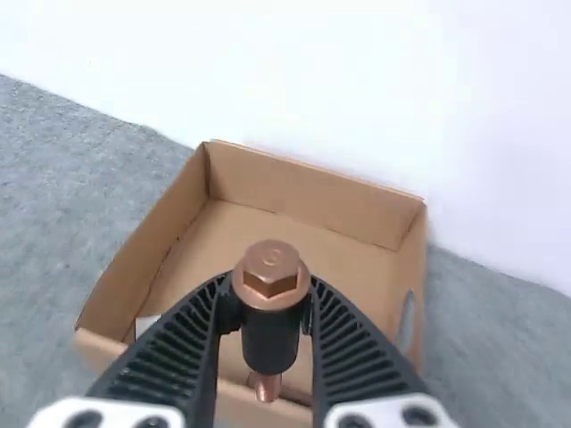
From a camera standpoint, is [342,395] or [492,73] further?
[492,73]

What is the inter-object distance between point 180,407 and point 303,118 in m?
0.310

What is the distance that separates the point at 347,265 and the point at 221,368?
0.138 metres

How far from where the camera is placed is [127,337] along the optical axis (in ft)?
0.944

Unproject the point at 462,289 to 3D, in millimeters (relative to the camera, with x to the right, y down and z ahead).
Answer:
(161, 71, 361)

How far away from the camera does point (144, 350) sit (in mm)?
91

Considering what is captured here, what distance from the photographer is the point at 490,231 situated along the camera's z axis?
36.3cm

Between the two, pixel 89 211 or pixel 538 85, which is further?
pixel 89 211

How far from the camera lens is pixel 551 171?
30.9cm

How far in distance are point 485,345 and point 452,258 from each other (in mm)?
86

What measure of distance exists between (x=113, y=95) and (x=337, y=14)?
26.2 cm

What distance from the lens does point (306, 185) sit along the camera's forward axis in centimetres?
35.0

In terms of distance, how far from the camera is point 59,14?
0.392 metres

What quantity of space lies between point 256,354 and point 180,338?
3.7 cm

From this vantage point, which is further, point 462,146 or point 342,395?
point 462,146

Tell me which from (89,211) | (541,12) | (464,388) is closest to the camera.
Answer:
(541,12)

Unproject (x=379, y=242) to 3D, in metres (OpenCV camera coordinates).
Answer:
(0.090, 0.030, 0.371)

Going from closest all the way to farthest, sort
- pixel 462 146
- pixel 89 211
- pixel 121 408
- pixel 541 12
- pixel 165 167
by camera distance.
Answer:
pixel 121 408 < pixel 541 12 < pixel 462 146 < pixel 89 211 < pixel 165 167

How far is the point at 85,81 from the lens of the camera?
43.8 cm

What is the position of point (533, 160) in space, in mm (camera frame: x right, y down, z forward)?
(191, -37, 310)

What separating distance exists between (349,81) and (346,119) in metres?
0.034

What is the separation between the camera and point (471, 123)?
309mm

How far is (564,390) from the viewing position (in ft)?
1.009
